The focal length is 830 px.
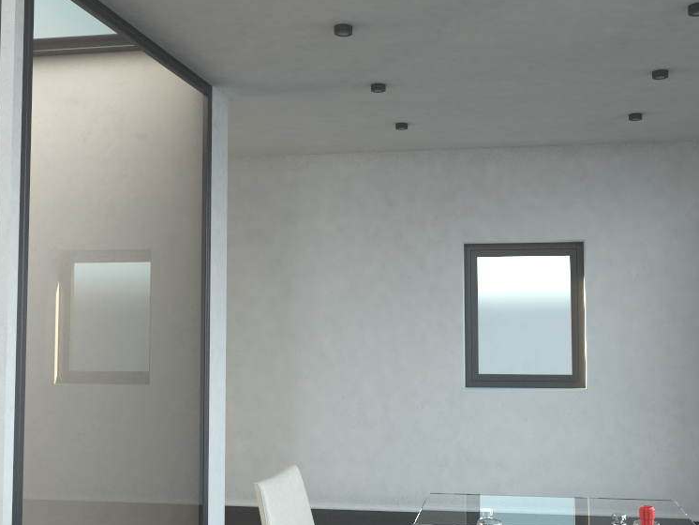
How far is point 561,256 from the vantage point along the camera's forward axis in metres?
6.26

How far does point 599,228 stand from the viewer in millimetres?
6008

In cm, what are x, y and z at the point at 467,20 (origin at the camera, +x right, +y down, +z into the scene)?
(50, -103, 354)

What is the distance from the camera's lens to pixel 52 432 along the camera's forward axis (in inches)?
118

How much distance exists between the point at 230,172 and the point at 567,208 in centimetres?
261

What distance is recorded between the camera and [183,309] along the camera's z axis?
4.16 meters

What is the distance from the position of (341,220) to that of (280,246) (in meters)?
0.52

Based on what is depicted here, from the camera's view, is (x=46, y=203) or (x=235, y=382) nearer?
(x=46, y=203)

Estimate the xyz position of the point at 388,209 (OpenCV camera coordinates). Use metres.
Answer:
(0.30, -0.40, 6.33)

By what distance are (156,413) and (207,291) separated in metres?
0.84

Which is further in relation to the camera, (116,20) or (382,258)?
(382,258)

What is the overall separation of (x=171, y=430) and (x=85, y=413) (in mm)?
828

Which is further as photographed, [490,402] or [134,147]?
[490,402]

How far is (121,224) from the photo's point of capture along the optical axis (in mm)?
3535

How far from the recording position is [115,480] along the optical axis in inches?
136

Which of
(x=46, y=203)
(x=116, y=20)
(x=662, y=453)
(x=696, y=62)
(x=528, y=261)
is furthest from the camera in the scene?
(x=528, y=261)

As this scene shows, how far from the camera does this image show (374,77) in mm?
4391

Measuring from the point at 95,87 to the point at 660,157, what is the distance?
165 inches

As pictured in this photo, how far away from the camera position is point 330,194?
643cm

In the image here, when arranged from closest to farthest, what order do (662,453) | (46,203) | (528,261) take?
(46,203) → (662,453) → (528,261)

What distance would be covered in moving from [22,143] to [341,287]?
3722 mm

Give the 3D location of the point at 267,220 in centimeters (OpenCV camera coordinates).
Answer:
(-64, -33, 652)

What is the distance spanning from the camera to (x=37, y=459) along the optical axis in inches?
114
